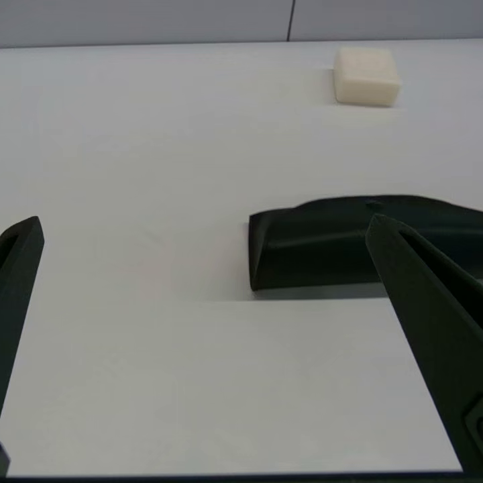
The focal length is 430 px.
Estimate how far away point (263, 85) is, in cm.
49.1
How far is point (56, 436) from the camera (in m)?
0.229
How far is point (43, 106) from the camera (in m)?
0.472
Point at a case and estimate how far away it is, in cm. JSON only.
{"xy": [345, 242], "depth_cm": 27.3}
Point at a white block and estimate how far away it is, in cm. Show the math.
Location: (367, 74)
Edge pixels: (332, 77), (398, 77)
Size in pixels = 398 - 332 = 66 px
Physical size ≈ 6.5 cm
Distance = focal length · physical size / size in pixels = 430 · 6.5 / 66 = 42.3 cm
